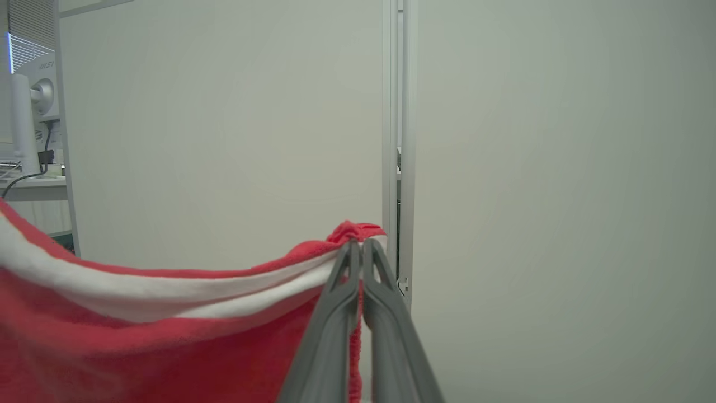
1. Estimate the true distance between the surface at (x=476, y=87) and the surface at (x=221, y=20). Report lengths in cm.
63.8 centimeters.
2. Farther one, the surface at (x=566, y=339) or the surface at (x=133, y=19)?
The surface at (x=133, y=19).
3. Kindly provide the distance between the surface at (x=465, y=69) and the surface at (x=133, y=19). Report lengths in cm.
87.9 centimeters.
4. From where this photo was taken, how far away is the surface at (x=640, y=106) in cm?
52.0 centimeters.
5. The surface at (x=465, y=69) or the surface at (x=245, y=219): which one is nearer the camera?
The surface at (x=465, y=69).
